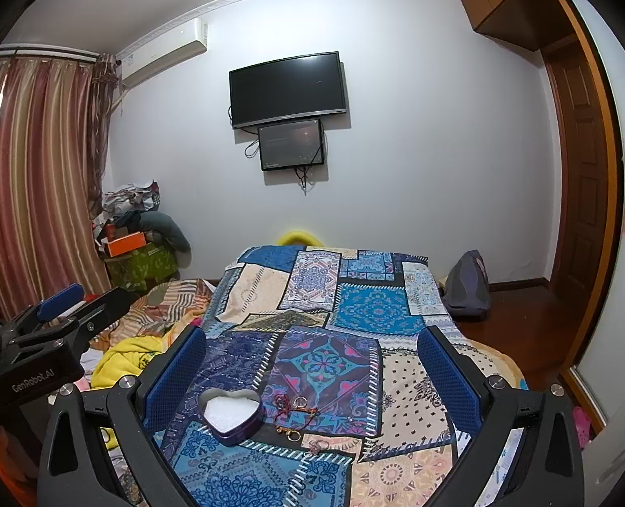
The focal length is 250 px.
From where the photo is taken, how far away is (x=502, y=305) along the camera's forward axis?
1.403 metres

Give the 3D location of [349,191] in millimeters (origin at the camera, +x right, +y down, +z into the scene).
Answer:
(234, -389, 1535)

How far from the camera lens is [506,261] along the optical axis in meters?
1.510

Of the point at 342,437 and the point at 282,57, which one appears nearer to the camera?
the point at 342,437

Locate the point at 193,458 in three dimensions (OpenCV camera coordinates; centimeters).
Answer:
(-16.3, 28.0, 23.0)

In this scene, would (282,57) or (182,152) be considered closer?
(282,57)

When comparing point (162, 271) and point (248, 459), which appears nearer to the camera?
point (248, 459)

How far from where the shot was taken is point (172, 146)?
158.0cm

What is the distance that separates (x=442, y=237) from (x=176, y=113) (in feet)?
6.994

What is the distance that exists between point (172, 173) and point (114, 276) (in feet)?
2.971

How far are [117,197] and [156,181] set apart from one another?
367 mm

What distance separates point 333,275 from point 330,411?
0.551 meters

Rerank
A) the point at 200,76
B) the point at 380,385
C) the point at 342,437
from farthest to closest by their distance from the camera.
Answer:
the point at 200,76 > the point at 380,385 > the point at 342,437

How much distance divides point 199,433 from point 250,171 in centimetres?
155.5

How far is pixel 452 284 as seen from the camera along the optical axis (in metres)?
1.443

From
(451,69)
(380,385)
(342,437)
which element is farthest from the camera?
(451,69)

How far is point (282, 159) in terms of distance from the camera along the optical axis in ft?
4.759

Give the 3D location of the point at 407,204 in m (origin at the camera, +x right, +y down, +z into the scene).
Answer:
(0.606, -0.312, 1.507)

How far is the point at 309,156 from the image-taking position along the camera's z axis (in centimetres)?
142.6

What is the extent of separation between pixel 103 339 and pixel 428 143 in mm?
1983

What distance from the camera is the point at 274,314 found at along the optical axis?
0.712m

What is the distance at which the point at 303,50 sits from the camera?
4.138 ft

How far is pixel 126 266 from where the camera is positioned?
55.08 inches
